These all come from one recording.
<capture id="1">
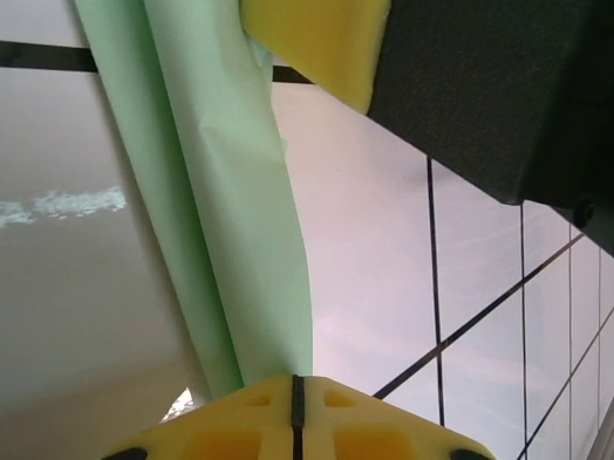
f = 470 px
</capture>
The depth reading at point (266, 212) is 10.1 cm.
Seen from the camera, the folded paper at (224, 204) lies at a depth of 9.2 cm.
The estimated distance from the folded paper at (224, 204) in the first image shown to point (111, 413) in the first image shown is 4.5 cm.
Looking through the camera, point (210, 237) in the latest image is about 9.4 cm away.
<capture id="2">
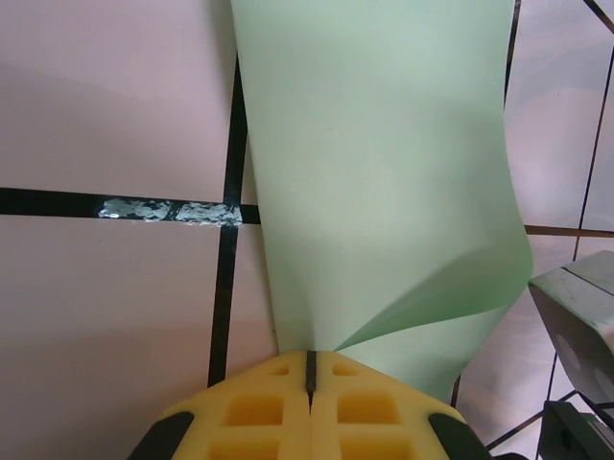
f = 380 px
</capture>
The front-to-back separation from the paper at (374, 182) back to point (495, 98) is 3.2 cm.
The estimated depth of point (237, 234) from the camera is 7.9 cm.
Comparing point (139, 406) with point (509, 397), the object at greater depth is point (509, 397).
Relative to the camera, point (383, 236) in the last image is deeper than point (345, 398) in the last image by 3.1 cm.
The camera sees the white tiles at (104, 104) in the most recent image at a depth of 6.1 cm.
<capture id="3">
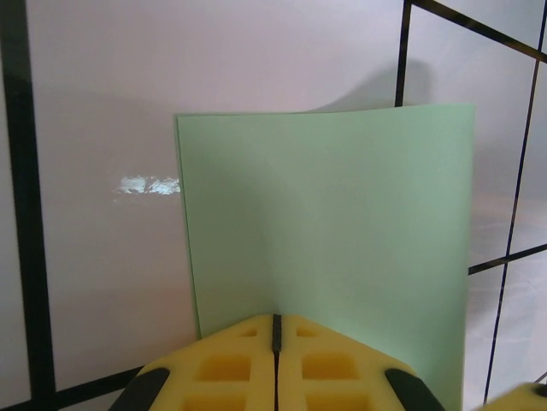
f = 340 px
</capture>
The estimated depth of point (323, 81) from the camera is 9.2 cm.
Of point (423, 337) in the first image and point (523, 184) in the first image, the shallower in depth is point (523, 184) in the first image.
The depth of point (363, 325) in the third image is 11.8 cm.
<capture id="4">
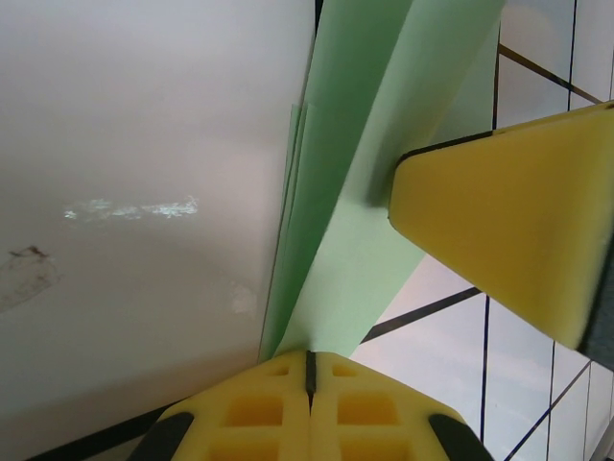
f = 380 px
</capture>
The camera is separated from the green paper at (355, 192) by 9.3 cm.
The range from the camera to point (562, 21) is 20.3 cm.
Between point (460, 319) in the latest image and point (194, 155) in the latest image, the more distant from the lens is point (460, 319) in the latest image.
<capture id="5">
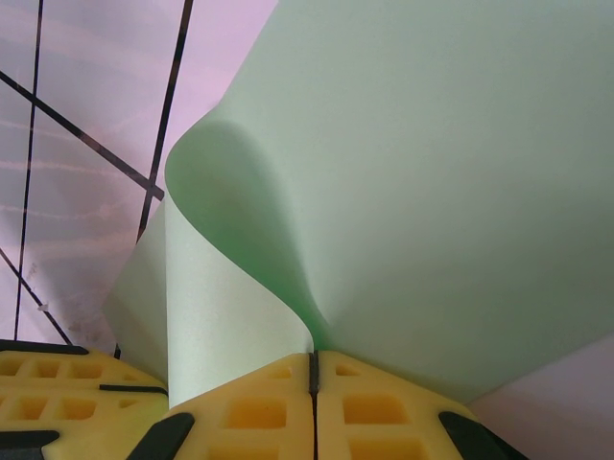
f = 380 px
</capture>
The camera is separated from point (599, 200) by 6.0 cm.
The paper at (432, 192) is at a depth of 7.5 cm.
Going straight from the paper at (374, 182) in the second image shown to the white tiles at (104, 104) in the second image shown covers 6.3 cm.
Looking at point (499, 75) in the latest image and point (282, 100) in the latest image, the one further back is point (282, 100) in the latest image.
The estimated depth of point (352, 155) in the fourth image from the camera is 8.9 cm.
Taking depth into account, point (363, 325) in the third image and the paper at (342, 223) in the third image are 4.0 cm apart.
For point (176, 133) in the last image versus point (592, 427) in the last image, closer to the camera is point (592, 427) in the last image.
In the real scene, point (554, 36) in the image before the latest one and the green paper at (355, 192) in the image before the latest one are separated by 18.3 cm, point to point.
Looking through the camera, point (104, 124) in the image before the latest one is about 6.3 cm away.
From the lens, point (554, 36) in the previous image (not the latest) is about 19.7 cm away.
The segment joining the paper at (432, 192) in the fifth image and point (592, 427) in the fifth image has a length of 4.9 cm.
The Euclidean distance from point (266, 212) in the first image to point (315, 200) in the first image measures 2.7 cm.
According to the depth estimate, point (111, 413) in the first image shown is 8.5 cm from the camera.
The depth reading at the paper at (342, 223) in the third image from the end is 10.4 cm.
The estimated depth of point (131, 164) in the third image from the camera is 6.8 cm.
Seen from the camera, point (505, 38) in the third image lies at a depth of 14.0 cm.
